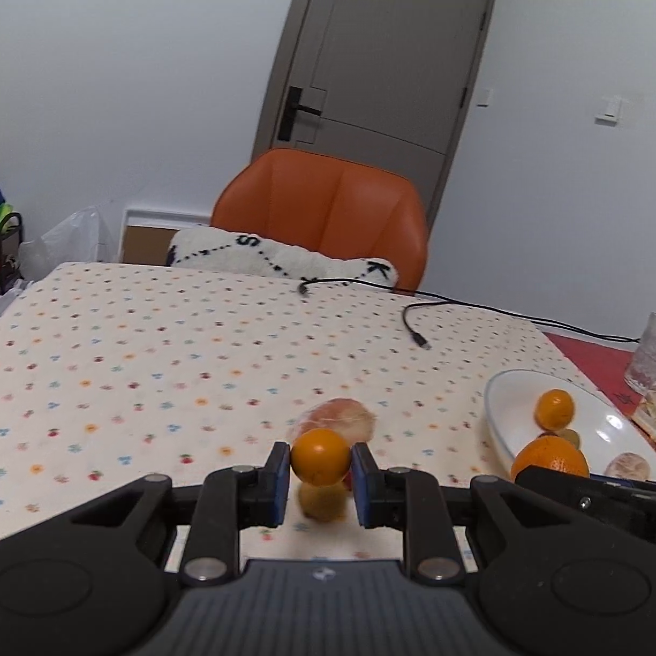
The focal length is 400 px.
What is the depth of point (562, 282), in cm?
106.5
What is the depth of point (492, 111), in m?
1.34
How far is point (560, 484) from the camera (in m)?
0.12
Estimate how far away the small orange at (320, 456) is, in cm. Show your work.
Real span: about 2.3 cm
Endpoints: (320, 428), (320, 486)
Span in the image = 486 - 428 = 58 px
Distance from the camera = focal length * real span / span in the image = 400 * 2.3 / 58 = 15.9 cm
